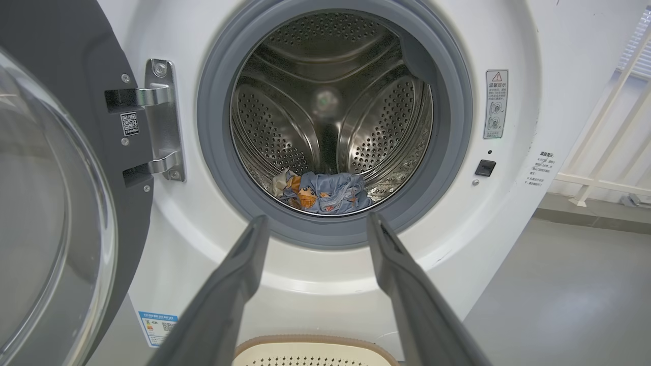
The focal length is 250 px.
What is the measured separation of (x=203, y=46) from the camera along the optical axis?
21.8 cm

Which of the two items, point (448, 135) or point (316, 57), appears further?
point (316, 57)

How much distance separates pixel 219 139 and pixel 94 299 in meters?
0.172

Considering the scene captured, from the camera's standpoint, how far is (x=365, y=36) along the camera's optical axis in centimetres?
44.1

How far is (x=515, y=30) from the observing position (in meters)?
0.230

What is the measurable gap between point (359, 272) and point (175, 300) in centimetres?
27.8

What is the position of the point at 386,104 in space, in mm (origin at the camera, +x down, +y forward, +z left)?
(-148, 512, -127)

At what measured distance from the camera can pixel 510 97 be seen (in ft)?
0.865

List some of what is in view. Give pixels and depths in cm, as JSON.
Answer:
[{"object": "drum", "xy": [381, 117], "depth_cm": 52.6}]

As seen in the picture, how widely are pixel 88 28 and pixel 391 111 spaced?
0.470m

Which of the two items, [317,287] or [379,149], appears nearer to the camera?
[317,287]

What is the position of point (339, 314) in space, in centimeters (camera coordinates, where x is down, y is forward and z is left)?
(21.1, 37.8, -2.2)

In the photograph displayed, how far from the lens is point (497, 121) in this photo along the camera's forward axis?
0.274 meters

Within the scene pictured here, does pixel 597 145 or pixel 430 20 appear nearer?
pixel 430 20

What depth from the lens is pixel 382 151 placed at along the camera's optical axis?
1.824ft

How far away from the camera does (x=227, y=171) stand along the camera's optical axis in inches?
11.16

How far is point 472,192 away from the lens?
30.6cm

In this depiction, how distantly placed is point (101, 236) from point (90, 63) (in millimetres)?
121
